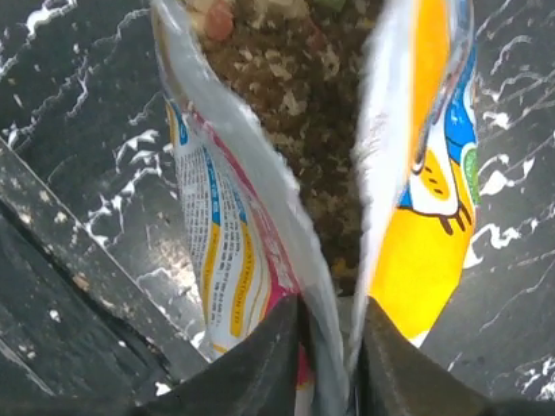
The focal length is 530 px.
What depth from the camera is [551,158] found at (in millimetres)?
395

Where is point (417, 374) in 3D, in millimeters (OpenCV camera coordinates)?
(24, 28, 87)

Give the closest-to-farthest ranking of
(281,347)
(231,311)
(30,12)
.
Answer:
(281,347) → (231,311) → (30,12)

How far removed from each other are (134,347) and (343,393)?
0.316 metres

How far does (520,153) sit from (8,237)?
38.5 cm

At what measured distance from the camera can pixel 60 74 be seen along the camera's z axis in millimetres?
392

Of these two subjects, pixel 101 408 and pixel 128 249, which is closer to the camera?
pixel 101 408

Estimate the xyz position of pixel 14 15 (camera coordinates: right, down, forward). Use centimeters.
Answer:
(-18.0, -13.2, 39.0)

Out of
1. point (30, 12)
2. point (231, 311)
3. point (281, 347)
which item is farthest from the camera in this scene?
point (30, 12)

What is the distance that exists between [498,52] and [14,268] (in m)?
0.392

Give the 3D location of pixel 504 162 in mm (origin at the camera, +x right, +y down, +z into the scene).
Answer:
(175, -35, 395)

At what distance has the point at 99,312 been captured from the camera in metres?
0.402

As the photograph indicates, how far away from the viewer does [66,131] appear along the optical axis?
0.393 meters

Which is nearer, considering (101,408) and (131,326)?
(101,408)

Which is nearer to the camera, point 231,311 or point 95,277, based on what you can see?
point 231,311

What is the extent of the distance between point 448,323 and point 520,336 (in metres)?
0.061

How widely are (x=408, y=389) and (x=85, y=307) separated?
36.2 centimetres

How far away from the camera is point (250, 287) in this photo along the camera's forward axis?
0.177 m

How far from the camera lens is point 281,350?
0.334ft

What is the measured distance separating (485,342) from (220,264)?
0.289 metres

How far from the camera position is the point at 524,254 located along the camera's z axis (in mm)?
397

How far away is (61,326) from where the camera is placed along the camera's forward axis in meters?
0.401

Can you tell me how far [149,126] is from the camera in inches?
15.47
